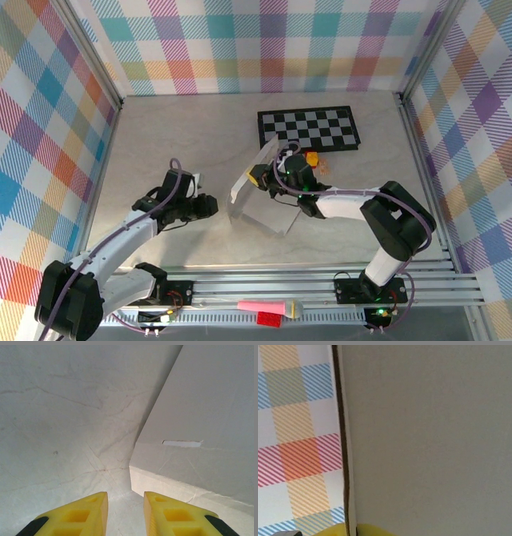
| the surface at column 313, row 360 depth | 663 mm |
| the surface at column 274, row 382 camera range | 628 mm |
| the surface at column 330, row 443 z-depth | 660 mm |
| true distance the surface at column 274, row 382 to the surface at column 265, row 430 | 113 mm |
